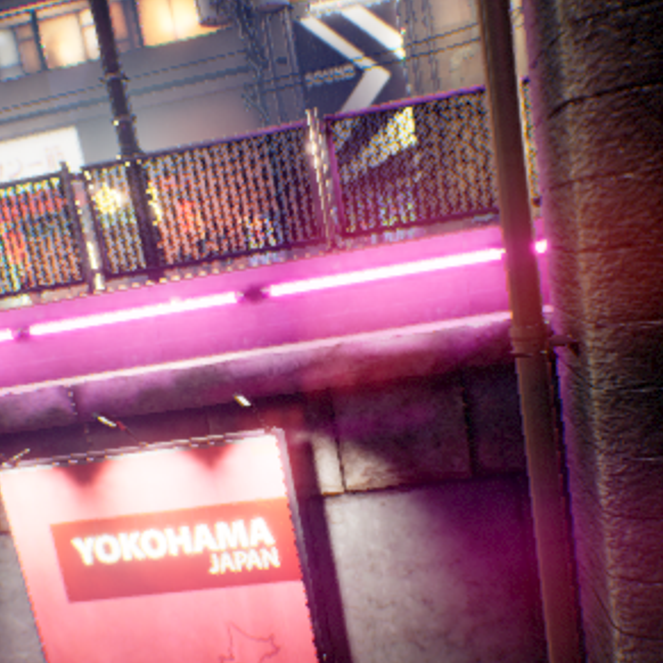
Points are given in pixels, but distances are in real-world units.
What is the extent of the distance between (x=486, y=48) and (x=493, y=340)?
2561 millimetres

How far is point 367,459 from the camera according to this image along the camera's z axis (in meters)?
6.75

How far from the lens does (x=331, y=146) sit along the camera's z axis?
726 centimetres

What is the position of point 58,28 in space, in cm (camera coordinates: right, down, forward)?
(-767, -833, 2101)

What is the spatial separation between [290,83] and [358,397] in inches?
582

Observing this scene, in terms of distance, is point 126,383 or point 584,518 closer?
point 584,518

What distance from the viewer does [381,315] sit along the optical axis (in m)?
6.92

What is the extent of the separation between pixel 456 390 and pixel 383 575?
196 cm

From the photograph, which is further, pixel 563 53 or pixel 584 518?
pixel 584 518

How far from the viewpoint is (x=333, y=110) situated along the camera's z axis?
19.4 metres

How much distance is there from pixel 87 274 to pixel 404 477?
12.4 ft

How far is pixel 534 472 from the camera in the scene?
482 centimetres

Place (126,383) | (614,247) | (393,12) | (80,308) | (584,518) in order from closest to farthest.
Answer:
(614,247) < (584,518) < (126,383) < (80,308) < (393,12)

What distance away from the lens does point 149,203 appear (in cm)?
806

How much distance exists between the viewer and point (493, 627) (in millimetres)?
6913

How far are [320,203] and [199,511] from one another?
320cm

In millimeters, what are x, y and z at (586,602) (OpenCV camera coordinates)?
(1906, 2051, 5364)

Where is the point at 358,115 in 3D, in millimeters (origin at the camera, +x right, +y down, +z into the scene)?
(244, -2015, 7194)

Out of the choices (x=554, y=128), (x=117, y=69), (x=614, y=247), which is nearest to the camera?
(x=614, y=247)

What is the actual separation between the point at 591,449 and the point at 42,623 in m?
5.24

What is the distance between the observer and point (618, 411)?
14.0ft

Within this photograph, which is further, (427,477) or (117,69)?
(117,69)

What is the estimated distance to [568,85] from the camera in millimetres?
4174
